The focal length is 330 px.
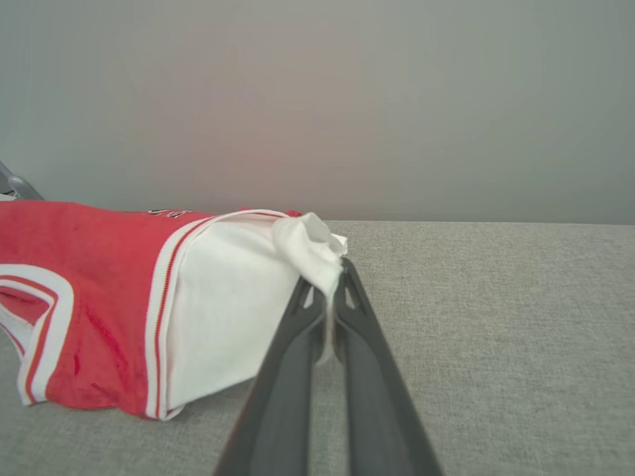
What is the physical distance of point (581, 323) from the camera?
17.5 centimetres

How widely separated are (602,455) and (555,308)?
0.075 metres

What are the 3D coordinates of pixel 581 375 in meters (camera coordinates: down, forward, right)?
(0.068, 0.155, 0.130)

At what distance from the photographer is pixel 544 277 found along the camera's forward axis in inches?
7.90

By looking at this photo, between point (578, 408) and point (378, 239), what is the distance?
144 mm

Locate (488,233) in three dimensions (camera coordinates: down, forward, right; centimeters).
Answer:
(-0.4, 23.7, 12.5)

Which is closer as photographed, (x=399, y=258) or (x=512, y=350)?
(x=512, y=350)

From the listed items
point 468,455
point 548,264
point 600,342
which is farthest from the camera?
point 548,264

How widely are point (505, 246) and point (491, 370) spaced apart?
0.324 ft

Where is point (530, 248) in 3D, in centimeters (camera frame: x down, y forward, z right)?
(0.7, 22.1, 14.7)

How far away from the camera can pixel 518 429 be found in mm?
141

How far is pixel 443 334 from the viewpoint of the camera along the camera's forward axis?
0.176 m

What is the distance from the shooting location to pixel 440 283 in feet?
0.667

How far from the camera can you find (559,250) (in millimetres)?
218

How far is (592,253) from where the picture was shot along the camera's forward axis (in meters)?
0.213

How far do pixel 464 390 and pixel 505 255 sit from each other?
0.343 feet

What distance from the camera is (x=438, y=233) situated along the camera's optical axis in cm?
24.1

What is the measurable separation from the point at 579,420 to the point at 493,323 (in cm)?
5.5

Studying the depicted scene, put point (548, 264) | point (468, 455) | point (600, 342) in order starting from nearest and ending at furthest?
point (468, 455) < point (600, 342) < point (548, 264)

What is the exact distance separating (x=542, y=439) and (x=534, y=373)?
1.20 inches

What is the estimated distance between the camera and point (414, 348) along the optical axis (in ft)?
0.564

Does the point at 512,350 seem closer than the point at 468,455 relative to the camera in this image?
No

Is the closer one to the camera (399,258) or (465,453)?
(465,453)
